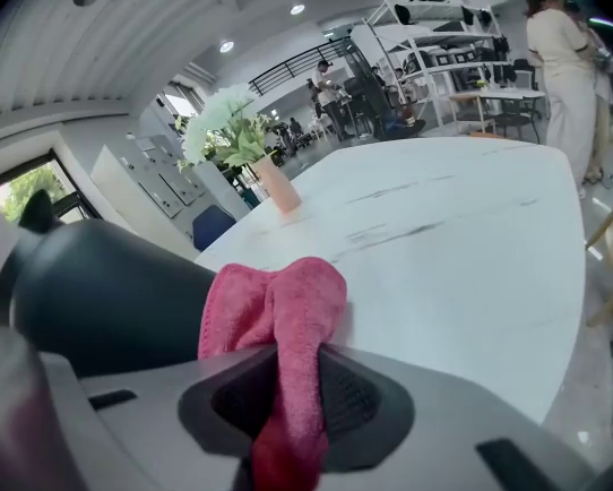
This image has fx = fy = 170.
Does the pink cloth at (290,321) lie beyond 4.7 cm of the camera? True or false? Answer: True.
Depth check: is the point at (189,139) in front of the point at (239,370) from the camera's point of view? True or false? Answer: False.
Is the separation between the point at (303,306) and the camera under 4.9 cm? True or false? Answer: False.
